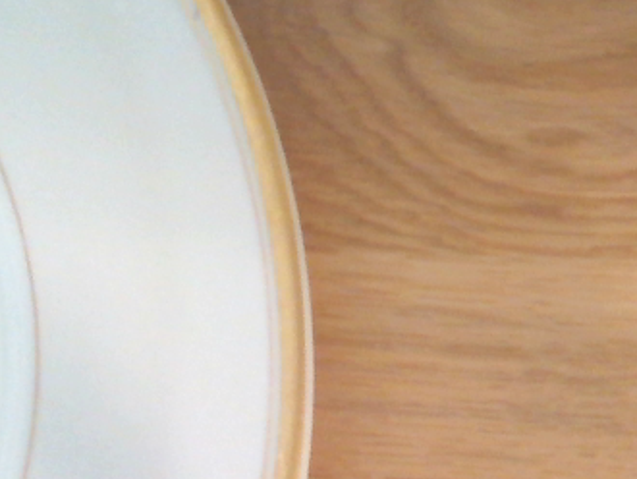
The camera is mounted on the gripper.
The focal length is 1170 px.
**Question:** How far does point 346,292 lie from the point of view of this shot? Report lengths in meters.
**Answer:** 0.201 m

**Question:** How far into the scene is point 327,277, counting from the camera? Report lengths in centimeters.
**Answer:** 20.2 cm

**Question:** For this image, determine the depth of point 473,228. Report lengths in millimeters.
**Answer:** 200 mm

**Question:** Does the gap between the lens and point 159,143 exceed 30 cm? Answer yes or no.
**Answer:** no

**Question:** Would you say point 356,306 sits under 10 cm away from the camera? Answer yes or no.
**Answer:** no

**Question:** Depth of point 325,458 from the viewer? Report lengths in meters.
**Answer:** 0.200 m

